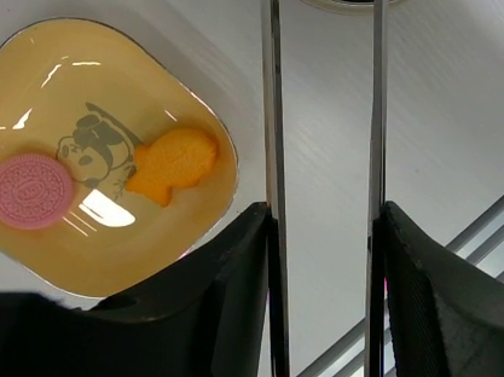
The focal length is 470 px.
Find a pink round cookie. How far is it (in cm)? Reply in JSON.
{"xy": [30, 187], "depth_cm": 27.6}
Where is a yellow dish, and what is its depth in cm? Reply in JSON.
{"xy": [70, 92], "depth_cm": 27.6}
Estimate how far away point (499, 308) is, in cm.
7.0
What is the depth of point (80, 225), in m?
0.29
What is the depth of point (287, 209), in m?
0.32
